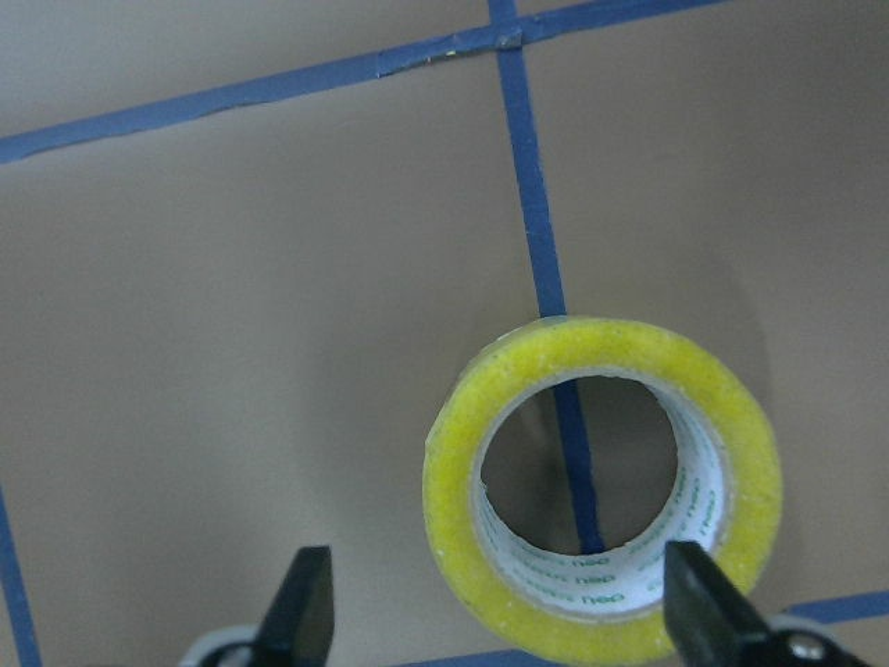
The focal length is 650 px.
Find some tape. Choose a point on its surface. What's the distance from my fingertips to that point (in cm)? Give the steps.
Where the fingertips would meet: at (494, 566), depth: about 16.0 cm
Tape: at (575, 610), depth: about 21.0 cm
Ahead = object depth - fingertip depth = 21.0 - 16.0 = 5.0 cm
Right of the fingertips: about 3.0 cm
Down from the fingertips: about 3.3 cm
Distance = sqrt(ahead^2 + right^2 + down^2) = sqrt(5.0^2 + 3.0^2 + 3.3^2) = 6.7 cm
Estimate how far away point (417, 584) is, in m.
0.261
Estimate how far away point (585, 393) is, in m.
0.250
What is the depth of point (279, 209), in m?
0.253
